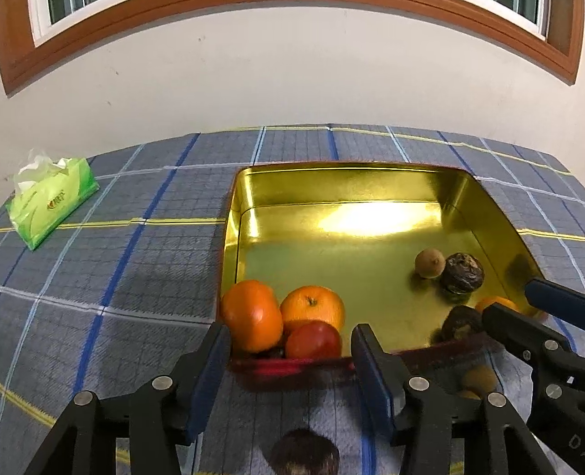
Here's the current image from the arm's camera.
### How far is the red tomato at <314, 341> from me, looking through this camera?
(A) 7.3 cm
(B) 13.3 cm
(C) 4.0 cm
(B) 13.3 cm

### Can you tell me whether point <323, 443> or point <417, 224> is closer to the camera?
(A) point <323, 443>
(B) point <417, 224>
(A) point <323, 443>

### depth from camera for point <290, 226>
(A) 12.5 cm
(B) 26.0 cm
(B) 26.0 cm

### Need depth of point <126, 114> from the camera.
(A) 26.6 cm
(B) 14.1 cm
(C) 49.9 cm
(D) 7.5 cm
(C) 49.9 cm

